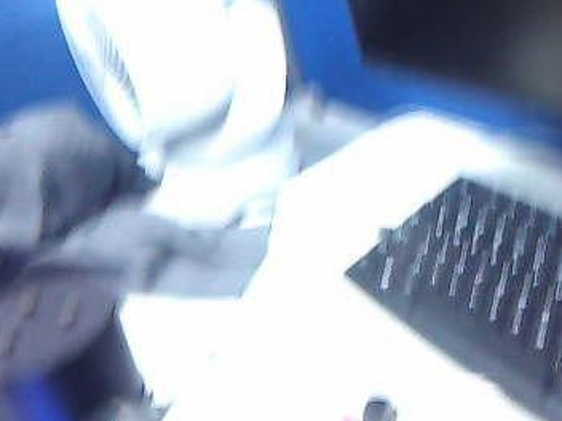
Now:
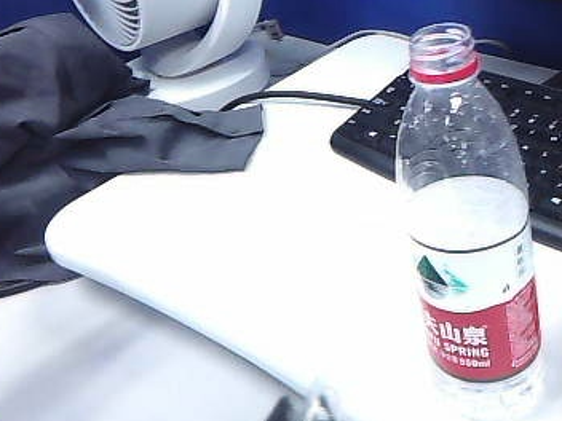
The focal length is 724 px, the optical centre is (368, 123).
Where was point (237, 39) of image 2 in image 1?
[258, 132]
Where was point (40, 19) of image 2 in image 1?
[34, 121]
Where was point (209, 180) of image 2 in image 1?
[195, 324]
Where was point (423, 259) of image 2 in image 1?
out of view
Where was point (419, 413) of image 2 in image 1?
out of view
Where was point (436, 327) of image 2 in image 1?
out of view
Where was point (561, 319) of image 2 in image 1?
out of view
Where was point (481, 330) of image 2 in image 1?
out of view
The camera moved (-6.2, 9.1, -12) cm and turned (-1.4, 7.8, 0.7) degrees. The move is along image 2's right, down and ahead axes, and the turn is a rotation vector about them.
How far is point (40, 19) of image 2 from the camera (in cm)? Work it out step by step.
In image 1: (34, 121)
Lens distortion: small
Corrected for the turn = (34, 121) rotated by (1.4, -7.8, -0.7) degrees = (-95, 107)
Shift in x = -95 − 40 = -135 px
Pixels from centre = -95 − 368 = -463 px
Depth = (focal length × move right − pixels from centre × move ahead) / shift = (724 × (-6.2) − (-463) × (-12)) / (-135) = (-4488.8 − 5556) / (-135) = -10044.8 / (-135) = 74.4 cm
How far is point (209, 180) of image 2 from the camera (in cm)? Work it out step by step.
In image 1: (195, 324)
Lens distortion: small
Corrected for the turn = (195, 324) rotated by (1.4, -7.8, -0.7) degrees = (91, 316)
Shift in y = 316 − 180 = 136 px
Pixels from centre = 316 − 123 = 193 px
Depth = (focal length × move down − pixels from centre × move ahead) / shift = (724 × 9.1 − 193 × (-12)) / 136 = (6588.4 − (-2316)) / 136 = 8904.4 / 136 = 65.5 cm
